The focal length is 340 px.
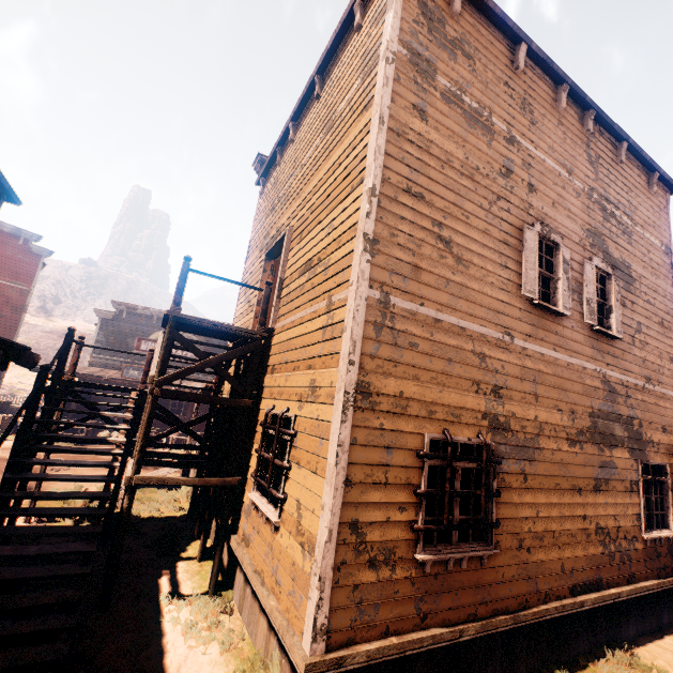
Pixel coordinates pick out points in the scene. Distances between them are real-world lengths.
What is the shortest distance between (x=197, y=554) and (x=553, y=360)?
8.39 m

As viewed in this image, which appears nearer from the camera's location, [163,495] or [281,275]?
[281,275]

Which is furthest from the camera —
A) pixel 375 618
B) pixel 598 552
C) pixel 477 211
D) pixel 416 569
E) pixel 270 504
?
pixel 598 552

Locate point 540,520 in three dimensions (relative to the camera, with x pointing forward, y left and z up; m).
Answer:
(5.48, -3.29, -2.96)

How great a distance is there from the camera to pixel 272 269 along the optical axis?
893 centimetres

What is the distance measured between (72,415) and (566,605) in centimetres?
2461

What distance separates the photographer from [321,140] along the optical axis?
711cm

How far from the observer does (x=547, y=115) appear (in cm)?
726

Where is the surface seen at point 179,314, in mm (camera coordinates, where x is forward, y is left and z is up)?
(6278, 2876, 409)

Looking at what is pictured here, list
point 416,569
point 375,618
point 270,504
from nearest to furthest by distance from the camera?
point 375,618 < point 416,569 < point 270,504

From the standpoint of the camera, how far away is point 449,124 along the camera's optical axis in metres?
5.66

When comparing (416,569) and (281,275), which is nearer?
(416,569)

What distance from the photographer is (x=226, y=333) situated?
679 cm

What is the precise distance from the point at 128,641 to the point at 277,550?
2.46m

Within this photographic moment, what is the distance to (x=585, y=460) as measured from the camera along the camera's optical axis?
6295mm

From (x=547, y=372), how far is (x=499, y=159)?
3.92m

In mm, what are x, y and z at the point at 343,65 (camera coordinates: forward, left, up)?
(6922, -155, 5448)

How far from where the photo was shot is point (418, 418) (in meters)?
4.56

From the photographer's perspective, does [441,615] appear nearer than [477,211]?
Yes

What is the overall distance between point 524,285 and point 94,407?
10.4 m

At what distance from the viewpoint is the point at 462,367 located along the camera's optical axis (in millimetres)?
5080

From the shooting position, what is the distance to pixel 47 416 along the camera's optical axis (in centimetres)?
671

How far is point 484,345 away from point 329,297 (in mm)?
2552
